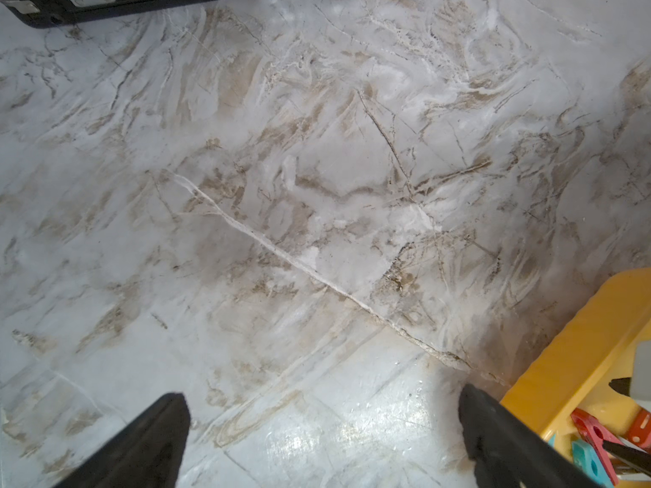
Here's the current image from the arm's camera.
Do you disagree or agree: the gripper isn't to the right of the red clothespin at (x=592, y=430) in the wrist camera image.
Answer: Agree.
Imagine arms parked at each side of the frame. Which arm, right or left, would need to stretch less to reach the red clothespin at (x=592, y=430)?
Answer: Right.
